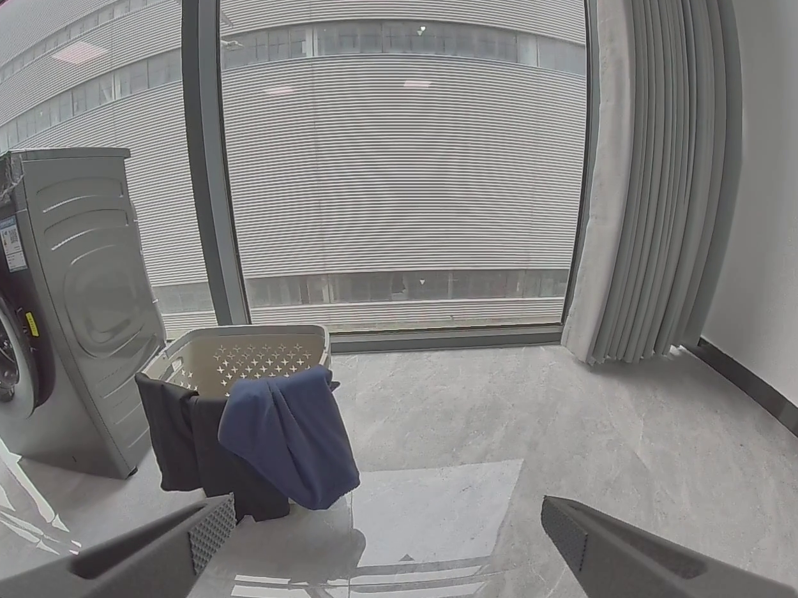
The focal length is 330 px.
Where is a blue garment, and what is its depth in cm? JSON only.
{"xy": [283, 424], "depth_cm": 52.9}
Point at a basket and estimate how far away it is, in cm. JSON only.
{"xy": [206, 359], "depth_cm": 79.1}
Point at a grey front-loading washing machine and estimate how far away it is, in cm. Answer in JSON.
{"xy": [82, 281], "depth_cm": 60.9}
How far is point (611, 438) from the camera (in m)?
0.84
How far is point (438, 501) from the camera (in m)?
0.72
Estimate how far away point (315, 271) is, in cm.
131.3
